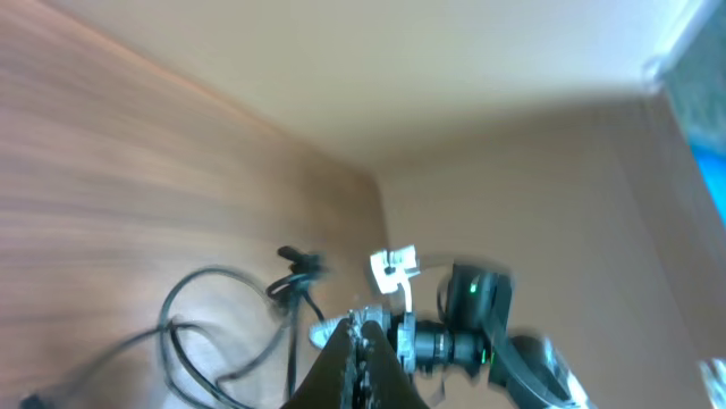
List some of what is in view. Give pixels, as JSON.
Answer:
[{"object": "plug", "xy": [293, 260]}]

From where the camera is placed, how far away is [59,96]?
0.376m

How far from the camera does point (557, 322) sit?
92.6 centimetres

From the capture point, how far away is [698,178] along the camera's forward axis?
2.685ft

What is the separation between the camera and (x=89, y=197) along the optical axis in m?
0.378

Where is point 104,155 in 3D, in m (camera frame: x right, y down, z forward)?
(-0.286, -0.056, 0.403)

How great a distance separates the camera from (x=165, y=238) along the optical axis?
17.54 inches

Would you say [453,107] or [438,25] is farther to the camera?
[453,107]

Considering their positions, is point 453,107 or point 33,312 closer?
point 33,312

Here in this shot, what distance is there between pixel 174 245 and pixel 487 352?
0.394 metres

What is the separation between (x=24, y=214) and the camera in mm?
326

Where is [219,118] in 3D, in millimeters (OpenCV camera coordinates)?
(-229, -138, 583)

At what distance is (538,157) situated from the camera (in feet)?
3.282

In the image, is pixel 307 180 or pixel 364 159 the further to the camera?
pixel 364 159

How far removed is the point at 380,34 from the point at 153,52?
315 millimetres

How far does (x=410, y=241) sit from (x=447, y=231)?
11.8 cm

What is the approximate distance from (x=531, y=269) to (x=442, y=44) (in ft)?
2.154

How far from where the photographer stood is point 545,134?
100.3 cm
